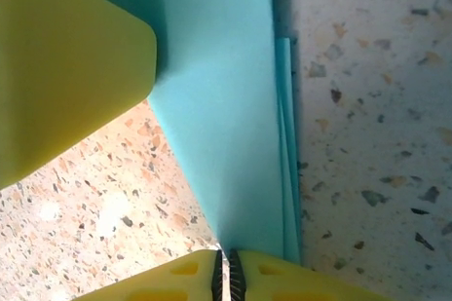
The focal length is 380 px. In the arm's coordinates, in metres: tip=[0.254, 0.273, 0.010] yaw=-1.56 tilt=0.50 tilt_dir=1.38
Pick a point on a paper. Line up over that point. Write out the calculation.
Paper: at (221, 84)
Spot straight below the gripper: (228, 267)
Gap right in the picture ≈ 0.000 m
Gap up in the picture ≈ 0.047 m
Picture right, in the arm's axes = (cos(yaw), sin(yaw)) = (cos(-1.56), sin(-1.56)) = (0.011, -1.000)
Picture up, in the arm's axes = (-sin(yaw), cos(yaw)) = (1.000, 0.011)
Move = gap right * picture right + gap up * picture up = 0.000 * (0.011, -1.000) + 0.047 * (1.000, 0.011) = (0.047, 0.001) m
Target = tip + move = (0.254, 0.273) + (0.047, 0.001) = (0.301, 0.274) m
Length of the move = sqrt(0.047^2 + 0.001^2) = 0.047 m
Lined up before the move (within 0.02 m)? 0.047 >= 0.02, so no
